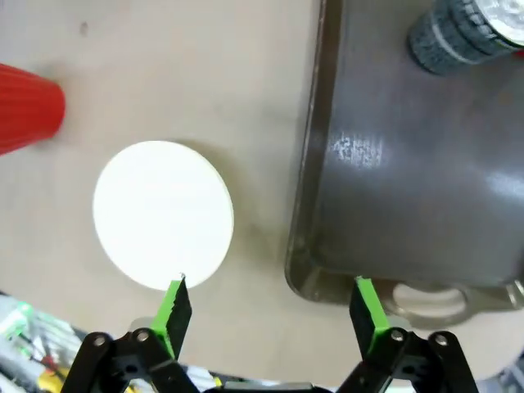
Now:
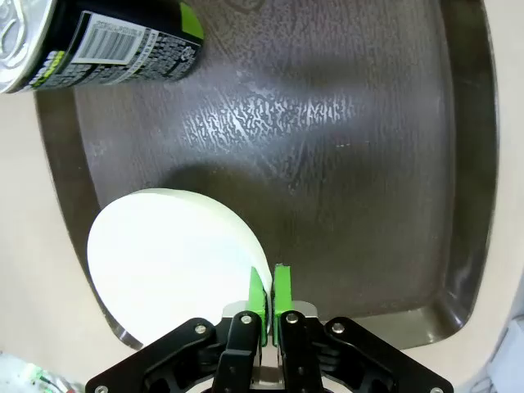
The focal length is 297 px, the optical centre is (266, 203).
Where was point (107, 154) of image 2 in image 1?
[358, 98]
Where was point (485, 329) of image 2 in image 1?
out of view
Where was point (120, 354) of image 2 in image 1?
[232, 309]
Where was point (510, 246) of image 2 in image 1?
out of view
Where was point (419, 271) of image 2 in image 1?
[514, 254]
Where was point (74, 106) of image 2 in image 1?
[338, 46]
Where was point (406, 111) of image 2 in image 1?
out of view
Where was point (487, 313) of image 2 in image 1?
out of view
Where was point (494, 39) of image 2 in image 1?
out of view
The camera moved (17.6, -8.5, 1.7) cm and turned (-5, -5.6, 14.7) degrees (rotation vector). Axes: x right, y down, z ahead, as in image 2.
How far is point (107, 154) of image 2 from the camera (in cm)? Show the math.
In image 1: (358, 98)
Lens distortion: too large to triangulate
Depth by eye: about 18.3 cm
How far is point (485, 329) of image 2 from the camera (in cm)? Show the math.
In image 1: out of view, so can't triangulate
Depth by eye: about 20.6 cm
